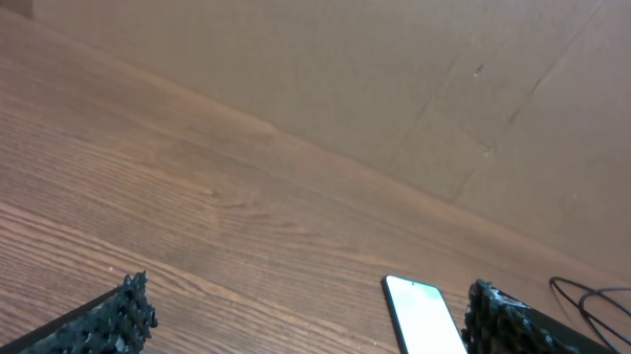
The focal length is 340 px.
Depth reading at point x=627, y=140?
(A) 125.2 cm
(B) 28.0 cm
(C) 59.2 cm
(C)
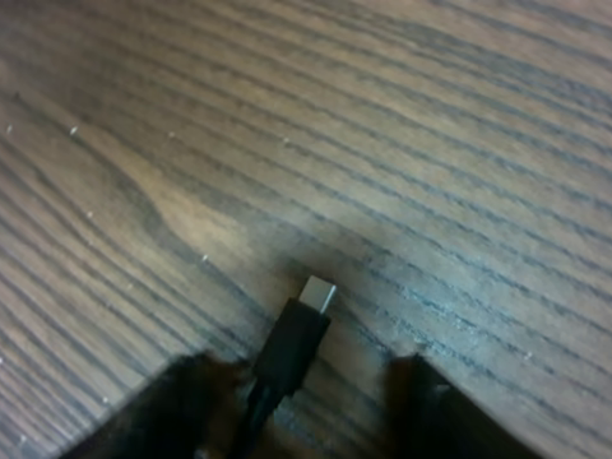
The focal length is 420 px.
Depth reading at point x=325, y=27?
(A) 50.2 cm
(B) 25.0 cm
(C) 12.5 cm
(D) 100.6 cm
(C)
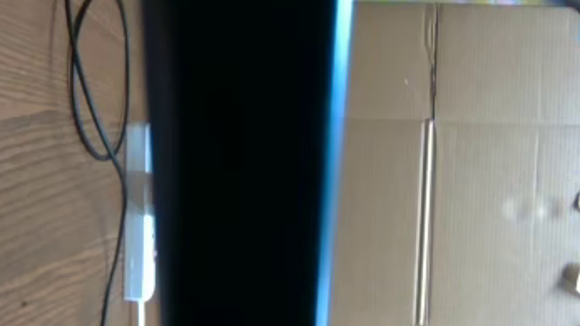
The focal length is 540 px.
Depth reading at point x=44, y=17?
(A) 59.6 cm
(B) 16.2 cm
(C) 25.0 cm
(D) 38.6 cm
(D)
